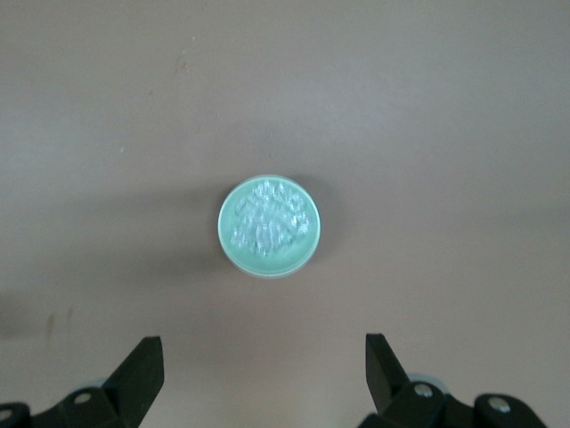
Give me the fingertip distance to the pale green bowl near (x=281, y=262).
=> Approximately 317 millimeters.
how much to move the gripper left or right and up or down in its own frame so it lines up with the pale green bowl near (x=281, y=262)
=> Right: 7 millimeters and down: 42 millimeters.
